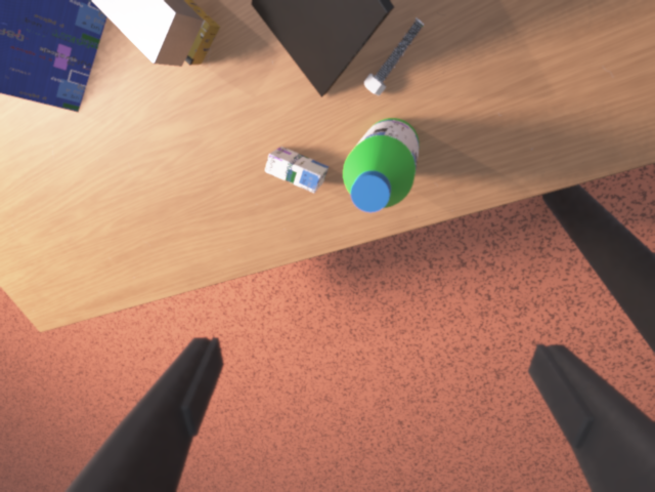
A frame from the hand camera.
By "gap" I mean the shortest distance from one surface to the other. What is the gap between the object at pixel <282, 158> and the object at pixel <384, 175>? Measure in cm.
4.7 centimetres
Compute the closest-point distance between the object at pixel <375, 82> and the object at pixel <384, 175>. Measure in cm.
2.6 centimetres
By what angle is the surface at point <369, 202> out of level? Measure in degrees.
0 deg
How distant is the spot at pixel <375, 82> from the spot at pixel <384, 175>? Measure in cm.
14.7 centimetres
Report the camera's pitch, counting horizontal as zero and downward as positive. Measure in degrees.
58 deg
